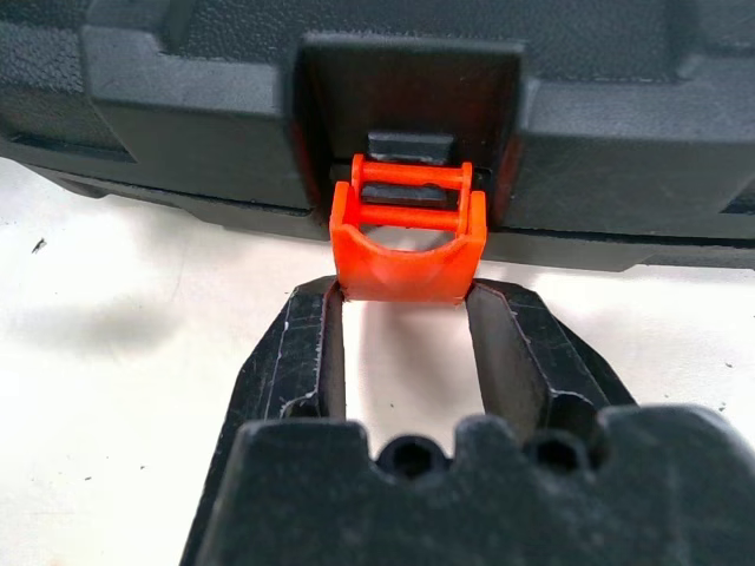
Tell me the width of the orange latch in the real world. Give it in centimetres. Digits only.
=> 2.9
